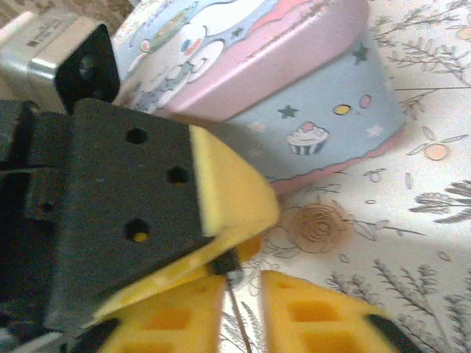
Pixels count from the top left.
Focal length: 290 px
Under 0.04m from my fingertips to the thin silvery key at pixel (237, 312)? No.
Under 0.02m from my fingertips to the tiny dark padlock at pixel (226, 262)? Yes.
